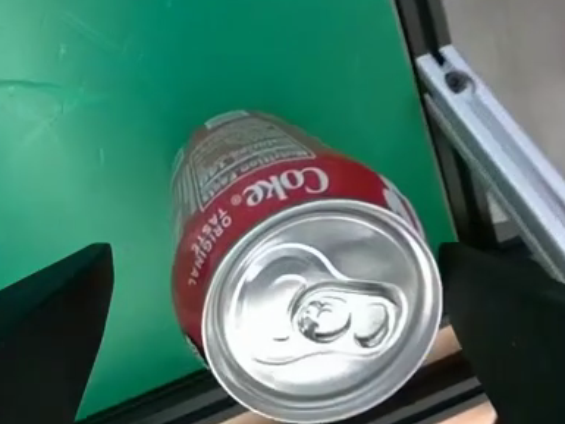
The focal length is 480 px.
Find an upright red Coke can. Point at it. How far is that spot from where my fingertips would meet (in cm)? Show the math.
Where the fingertips would meet: at (276, 266), depth ~ 11.0 cm
Upright red Coke can: at (301, 297), depth ~ 8.8 cm
Ahead = object depth - fingertip depth = 8.8 - 11.0 = -2.2 cm
Right of the fingertips ~ 0.3 cm
Down from the fingertips ~ 0.2 cm
Distance = sqrt(ahead**2 + right**2 + down**2) = sqrt((-2.2)**2 + 0.3**2 + 0.2**2) = 2.2 cm
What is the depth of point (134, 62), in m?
0.191
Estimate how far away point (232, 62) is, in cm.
19.9
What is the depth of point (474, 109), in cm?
20.1
